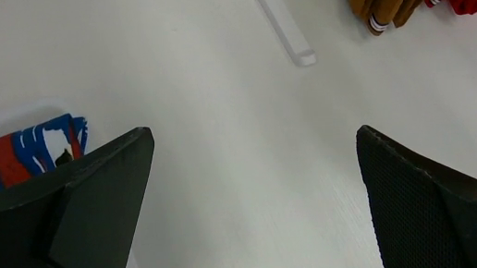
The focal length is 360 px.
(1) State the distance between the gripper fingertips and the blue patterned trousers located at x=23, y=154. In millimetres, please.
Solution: 309
